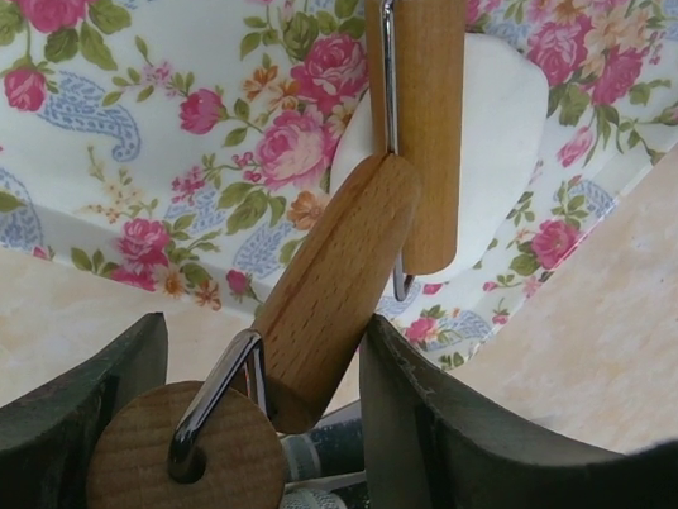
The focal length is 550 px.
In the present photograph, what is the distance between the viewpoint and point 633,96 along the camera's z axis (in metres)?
0.265

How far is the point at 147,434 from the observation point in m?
0.084

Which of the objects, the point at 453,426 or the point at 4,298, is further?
the point at 4,298

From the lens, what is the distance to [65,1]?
5.69 inches

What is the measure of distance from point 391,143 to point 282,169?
0.139 ft

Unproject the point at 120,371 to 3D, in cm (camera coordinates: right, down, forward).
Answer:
(-4.0, 2.1, 9.6)

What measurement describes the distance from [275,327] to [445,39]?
105 millimetres

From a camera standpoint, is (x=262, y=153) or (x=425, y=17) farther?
(x=262, y=153)

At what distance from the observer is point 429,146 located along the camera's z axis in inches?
7.62

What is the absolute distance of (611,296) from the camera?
0.371 metres

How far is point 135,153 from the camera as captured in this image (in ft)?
0.585

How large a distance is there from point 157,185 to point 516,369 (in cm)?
28.2

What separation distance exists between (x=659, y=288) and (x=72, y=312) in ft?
1.209

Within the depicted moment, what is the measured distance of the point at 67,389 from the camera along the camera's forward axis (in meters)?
0.087

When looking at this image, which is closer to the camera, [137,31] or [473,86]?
[137,31]

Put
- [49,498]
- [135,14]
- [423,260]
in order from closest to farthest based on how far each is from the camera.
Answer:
[49,498] → [135,14] → [423,260]

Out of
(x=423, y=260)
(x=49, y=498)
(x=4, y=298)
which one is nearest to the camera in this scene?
(x=49, y=498)

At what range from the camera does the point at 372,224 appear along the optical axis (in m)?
0.159

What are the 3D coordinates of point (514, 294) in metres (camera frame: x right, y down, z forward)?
(0.092, 0.021, 0.303)

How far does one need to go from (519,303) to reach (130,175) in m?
0.215

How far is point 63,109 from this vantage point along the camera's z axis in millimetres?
160

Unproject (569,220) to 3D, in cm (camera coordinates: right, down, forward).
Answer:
(11.5, -1.7, 29.1)

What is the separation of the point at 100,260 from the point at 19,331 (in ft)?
0.154
